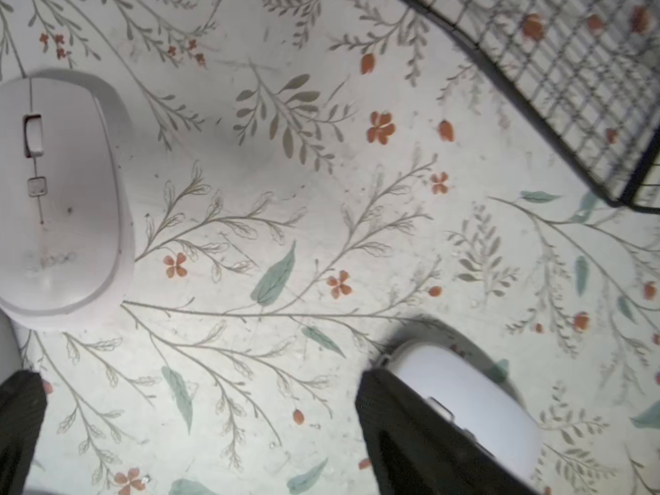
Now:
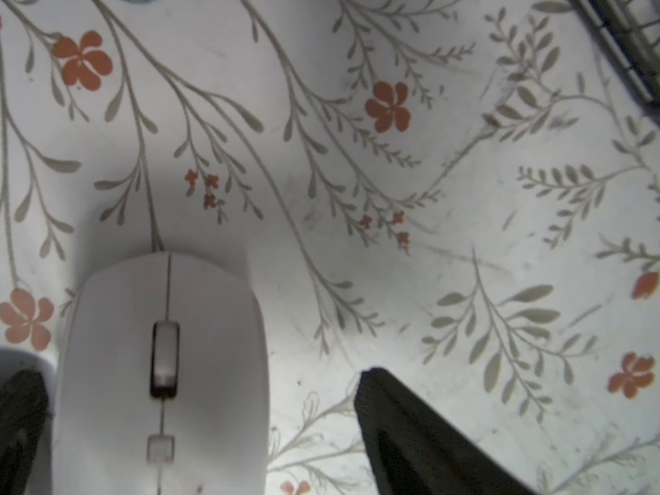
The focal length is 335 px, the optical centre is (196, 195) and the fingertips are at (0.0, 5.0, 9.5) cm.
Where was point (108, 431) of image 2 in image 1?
out of view
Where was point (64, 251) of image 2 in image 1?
out of view
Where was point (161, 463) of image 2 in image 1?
[39, 195]
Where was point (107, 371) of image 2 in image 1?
out of view
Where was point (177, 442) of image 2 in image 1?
[48, 181]
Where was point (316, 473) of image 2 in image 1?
[187, 244]
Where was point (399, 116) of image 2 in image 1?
out of view
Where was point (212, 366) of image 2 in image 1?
[66, 134]
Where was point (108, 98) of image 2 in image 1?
out of view
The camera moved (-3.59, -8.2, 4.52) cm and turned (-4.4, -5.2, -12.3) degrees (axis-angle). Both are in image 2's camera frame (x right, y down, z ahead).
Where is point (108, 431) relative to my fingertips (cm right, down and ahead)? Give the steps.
In image 1: out of view, so can't triangulate
Estimated depth ≈ 8.1 cm
Right of the camera ≈ -2.1 cm
Down from the camera ≈ 5.4 cm
From the fingertips = (right, down, depth) - fingertips = (-2.1, 5.4, 8.1) - (0.0, 5.0, 9.5) = (-2.1, 0.4, -1.4) cm
Between the fingers? maybe
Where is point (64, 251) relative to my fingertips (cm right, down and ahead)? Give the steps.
In image 1: out of view, so can't triangulate
Estimated depth ≈ 10.3 cm
Right of the camera = (x - centre x) · depth / focal length = (64 - 196) · 10.3 / 335 = -4.1 cm
Down from the camera = (y - centre y) · depth / focal length = (251 - 195) · 10.3 / 335 = 1.7 cm
From the fingertips = (right, down, depth) - fingertips = (-4.1, 1.7, 10.3) - (0.0, 5.0, 9.5) = (-4.1, -3.3, 0.8) cm
Between the fingers? no
